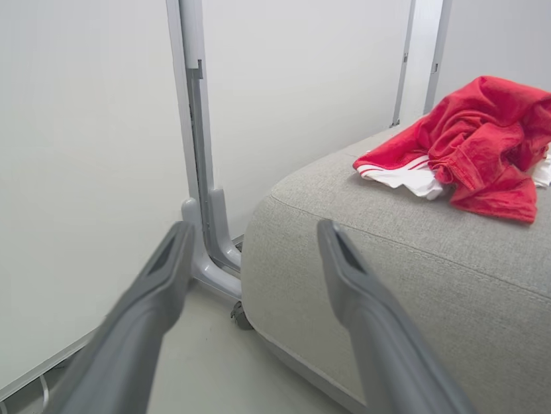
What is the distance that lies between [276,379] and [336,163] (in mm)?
383

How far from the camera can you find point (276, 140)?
84.4 centimetres

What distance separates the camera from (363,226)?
1.195ft

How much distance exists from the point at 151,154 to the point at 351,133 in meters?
0.807

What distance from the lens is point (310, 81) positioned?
0.884 meters

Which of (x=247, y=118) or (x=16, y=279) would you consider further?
(x=247, y=118)

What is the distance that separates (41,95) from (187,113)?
0.245 m

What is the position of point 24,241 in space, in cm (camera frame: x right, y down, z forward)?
(-35.0, 4.8, 43.3)

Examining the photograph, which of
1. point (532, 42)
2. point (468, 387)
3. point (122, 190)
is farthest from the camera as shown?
point (532, 42)

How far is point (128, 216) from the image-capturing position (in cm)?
55.8

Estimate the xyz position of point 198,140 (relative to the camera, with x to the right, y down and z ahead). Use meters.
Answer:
(-0.154, -0.133, 0.645)

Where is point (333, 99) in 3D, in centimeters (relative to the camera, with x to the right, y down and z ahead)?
(18.0, -33.5, 100.8)

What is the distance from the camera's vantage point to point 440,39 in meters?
1.275

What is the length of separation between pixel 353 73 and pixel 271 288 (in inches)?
33.86

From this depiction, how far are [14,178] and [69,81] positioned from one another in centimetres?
14.9

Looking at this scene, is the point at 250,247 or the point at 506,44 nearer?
the point at 250,247

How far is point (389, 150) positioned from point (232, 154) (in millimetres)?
394

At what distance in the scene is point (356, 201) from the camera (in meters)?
0.394

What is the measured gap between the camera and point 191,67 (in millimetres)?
585

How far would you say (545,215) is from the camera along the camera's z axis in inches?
12.68

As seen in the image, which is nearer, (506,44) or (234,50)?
(234,50)

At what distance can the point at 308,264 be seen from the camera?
0.393m

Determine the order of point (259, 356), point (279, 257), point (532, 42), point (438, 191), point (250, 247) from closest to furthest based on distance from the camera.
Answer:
point (438, 191) → point (279, 257) → point (250, 247) → point (259, 356) → point (532, 42)
